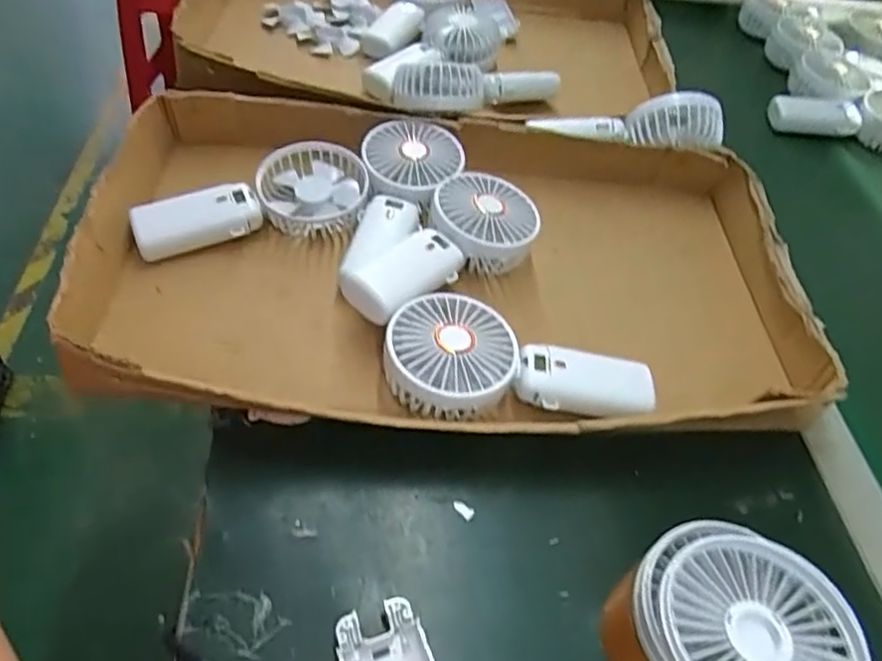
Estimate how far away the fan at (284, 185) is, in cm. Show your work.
Edges: (129, 218), (369, 179)
Actual size ≈ 19.9 cm
Apparent size = √((369 − 129)² + (218 − 179)²) = 243 px
Focal length ≈ 640 px
Depth = focal length × actual size ÷ apparent size = 640 × 19.9 ÷ 243 = 52.4 cm
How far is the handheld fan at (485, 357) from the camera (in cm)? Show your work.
Edges: (382, 366), (649, 367)
Actual size ≈ 18.1 cm
Apparent size = √((649 − 382)² + (367 − 366)²) = 267 px
Depth = focal length × actual size ÷ apparent size = 640 × 18.1 ÷ 267 = 43.4 cm
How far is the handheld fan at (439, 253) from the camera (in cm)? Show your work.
Edges: (364, 317), (522, 191)
Actual size ≈ 15.5 cm
Apparent size = √((522 − 364)² + (317 − 191)²) = 202 px
Depth = focal length × actual size ÷ apparent size = 640 × 15.5 ÷ 202 = 49.1 cm
